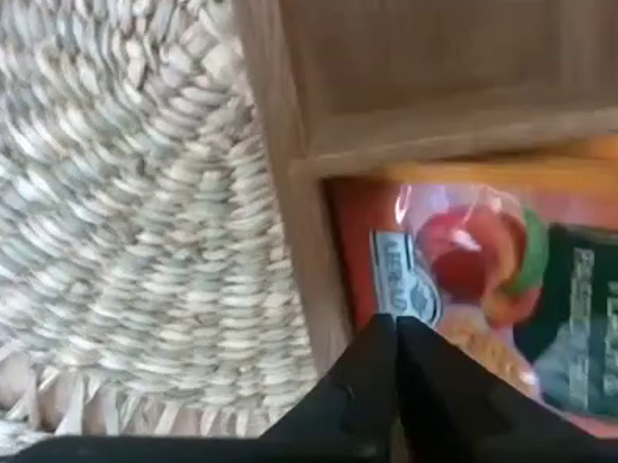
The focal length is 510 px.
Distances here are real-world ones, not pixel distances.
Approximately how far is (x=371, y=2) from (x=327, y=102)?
0.028m

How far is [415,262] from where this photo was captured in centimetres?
10.9

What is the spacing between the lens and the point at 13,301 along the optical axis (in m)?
0.179

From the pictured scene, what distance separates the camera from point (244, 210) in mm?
159

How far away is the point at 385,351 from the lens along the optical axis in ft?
0.276

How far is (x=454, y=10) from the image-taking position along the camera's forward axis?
0.130 m

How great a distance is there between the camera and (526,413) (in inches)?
2.42

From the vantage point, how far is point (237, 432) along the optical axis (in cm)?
19.4

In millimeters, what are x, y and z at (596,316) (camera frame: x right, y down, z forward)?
(54, 16, 92)

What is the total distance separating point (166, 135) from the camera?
152 millimetres

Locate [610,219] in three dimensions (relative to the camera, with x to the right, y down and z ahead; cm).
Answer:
(5.4, -0.2, 8.7)

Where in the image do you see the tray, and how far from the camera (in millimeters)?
(501,129), 99 millimeters

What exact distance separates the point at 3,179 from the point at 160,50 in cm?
6.5

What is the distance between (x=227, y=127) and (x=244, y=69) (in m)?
0.017

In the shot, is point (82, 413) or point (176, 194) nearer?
point (176, 194)

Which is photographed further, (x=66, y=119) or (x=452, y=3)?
(x=66, y=119)

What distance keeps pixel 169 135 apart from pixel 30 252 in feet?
0.210

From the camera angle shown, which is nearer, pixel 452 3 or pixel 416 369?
pixel 416 369
